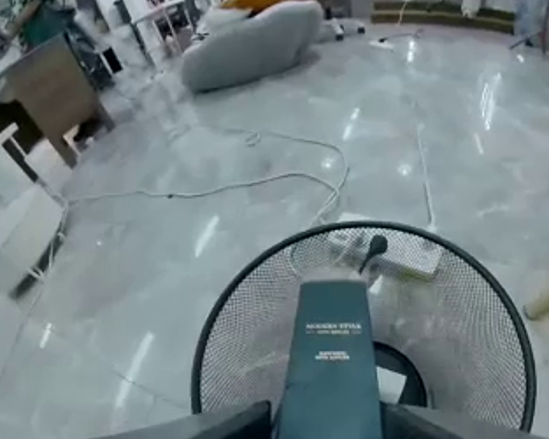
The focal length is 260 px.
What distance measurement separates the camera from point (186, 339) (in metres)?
0.489

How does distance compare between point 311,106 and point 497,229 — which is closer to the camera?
point 497,229

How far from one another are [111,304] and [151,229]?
0.805ft

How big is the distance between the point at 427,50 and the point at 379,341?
181.6cm

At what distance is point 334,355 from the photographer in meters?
0.099

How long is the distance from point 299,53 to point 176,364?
5.496 ft

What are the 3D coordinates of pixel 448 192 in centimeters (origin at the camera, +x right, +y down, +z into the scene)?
(40.7, -8.2, 55.4)

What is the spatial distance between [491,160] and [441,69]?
33.07 inches

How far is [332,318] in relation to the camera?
0.114m

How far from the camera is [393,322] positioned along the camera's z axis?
1.257ft

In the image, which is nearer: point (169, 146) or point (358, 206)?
point (358, 206)

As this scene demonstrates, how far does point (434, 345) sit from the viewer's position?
1.091 feet

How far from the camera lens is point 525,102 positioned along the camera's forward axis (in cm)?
79.4

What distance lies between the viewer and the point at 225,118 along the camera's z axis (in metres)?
1.213

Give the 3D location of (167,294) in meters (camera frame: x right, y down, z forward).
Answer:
(-0.249, 0.161, 0.588)

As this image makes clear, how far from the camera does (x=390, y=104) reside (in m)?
0.934

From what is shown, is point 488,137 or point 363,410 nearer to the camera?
point 363,410

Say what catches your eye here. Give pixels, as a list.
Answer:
- trash bin (241, 318)
